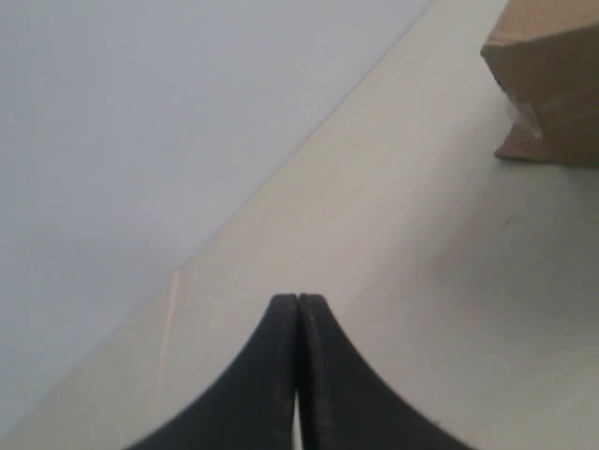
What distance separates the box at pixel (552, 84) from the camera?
0.254 metres
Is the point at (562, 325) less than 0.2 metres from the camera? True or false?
false
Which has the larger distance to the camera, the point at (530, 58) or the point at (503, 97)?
the point at (503, 97)
